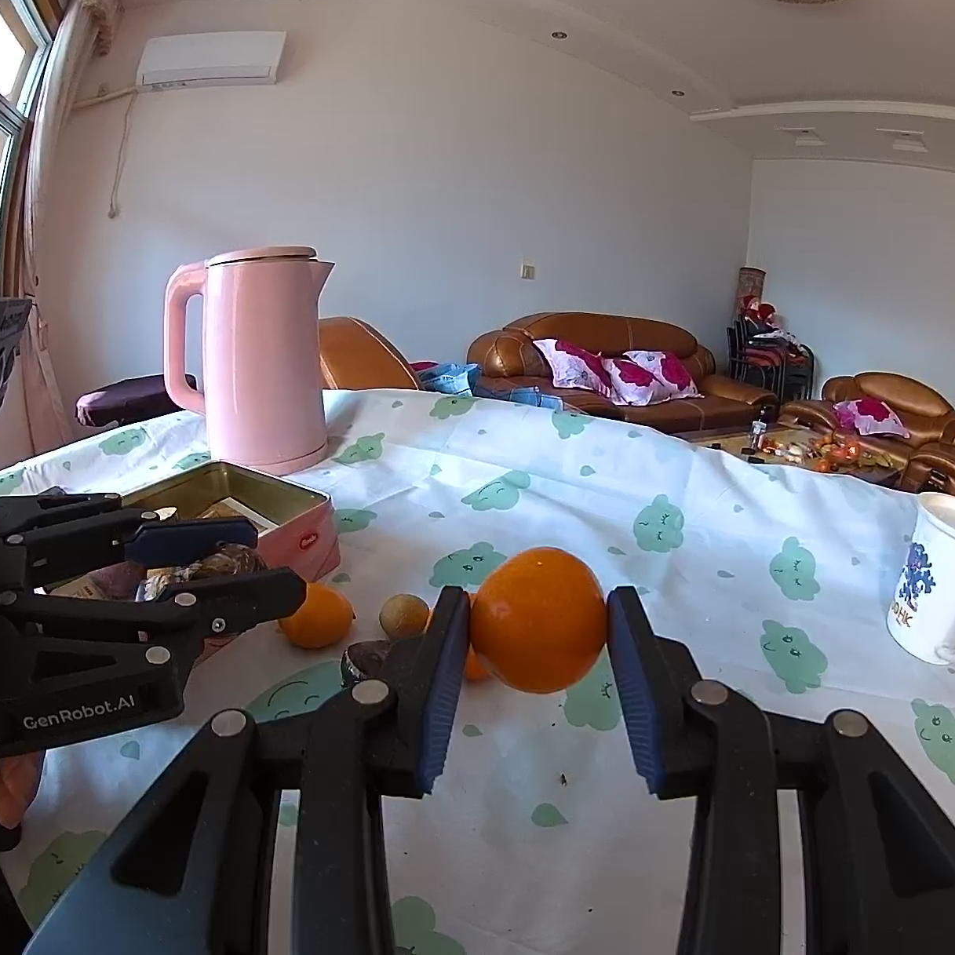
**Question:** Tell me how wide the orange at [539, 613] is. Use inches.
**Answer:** roughly 1.4 in

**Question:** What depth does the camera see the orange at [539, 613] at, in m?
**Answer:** roughly 0.111 m

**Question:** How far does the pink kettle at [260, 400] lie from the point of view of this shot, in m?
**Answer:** roughly 0.414 m

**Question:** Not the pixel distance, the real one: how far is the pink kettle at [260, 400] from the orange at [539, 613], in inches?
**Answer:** roughly 16.5 in

